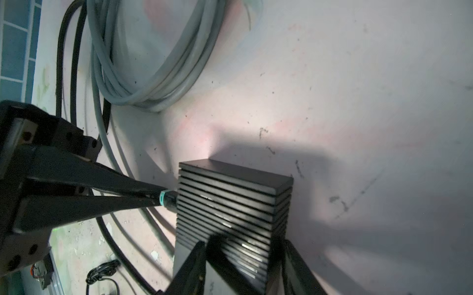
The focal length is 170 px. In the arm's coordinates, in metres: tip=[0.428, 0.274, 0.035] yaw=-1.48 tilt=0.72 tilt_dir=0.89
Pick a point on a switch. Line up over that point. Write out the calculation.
Switch: pixel (230, 204)
Where the gripper would land: (238, 249)
Offset right in the picture ≈ 0.001 m
Offset up in the picture ≈ 0.027 m
Picture right, in the arm's axes = (cos(yaw), sin(yaw)) = (cos(-1.48), sin(-1.48)) = (0.091, -0.996)
Picture up, in the arm's axes = (-sin(yaw), cos(yaw)) = (0.996, 0.091)
Move = offset right * picture right + offset up * picture up = 0.001 * (0.091, -0.996) + 0.027 * (0.996, 0.091) = (0.027, 0.001) m
Goal = tip + move = (0.428, 0.274) + (0.027, 0.001) = (0.455, 0.275) m
Length of the move = sqrt(0.027^2 + 0.001^2) = 0.027 m
Already lined up (within 0.02 m)? 0.027 >= 0.02, so no
